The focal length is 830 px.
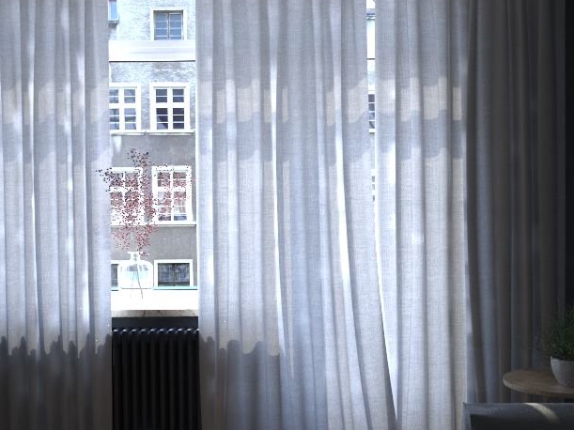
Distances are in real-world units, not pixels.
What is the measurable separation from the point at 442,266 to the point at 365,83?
38.8 inches

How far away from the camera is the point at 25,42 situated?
419 centimetres

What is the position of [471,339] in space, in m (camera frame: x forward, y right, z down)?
(4.08, 0.92, 0.62)

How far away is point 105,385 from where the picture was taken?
4.21 metres

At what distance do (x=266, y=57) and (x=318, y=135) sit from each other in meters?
0.46

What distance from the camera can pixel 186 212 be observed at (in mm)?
4573

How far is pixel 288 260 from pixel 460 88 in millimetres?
1193

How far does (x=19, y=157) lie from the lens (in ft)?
13.9

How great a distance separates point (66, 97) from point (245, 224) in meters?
1.09

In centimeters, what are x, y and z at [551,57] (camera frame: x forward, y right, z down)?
(402, 130, -77)

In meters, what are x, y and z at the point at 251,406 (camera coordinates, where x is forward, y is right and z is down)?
(4.11, -0.17, 0.94)

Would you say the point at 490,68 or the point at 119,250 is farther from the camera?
the point at 119,250

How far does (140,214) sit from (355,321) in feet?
4.44

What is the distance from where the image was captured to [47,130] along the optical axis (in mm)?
4220

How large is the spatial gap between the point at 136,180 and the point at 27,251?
64 cm

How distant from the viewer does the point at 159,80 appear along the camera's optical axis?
4583mm

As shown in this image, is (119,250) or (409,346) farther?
(119,250)

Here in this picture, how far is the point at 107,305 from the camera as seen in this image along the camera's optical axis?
4219mm

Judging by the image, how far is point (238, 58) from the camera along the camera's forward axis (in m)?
4.12

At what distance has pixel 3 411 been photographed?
4.25 meters
